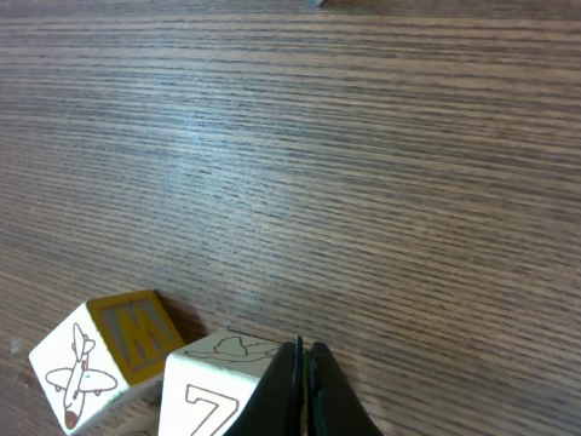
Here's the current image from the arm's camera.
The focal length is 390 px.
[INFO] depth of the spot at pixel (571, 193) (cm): 10
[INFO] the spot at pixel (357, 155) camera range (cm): 12
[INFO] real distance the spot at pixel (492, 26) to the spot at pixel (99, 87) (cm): 14
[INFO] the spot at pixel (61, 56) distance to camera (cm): 17
